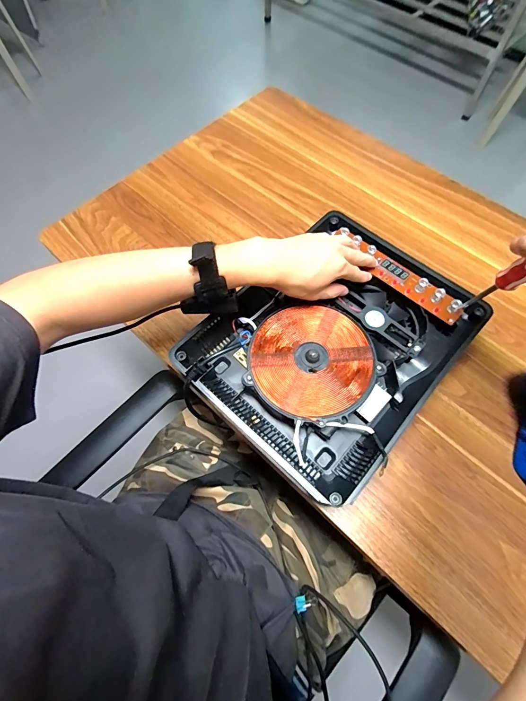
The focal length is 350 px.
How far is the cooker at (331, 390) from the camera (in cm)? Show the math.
Edge pixels: (402, 252), (250, 447)
Physical size ~ 33.0 cm
Size in pixels = sqrt((402 - 250)**2 + (447 - 252)**2) = 247 px
Distance from the camera = focal length * physical size / size in pixels = 350 * 33.0 / 247 = 46.8 cm
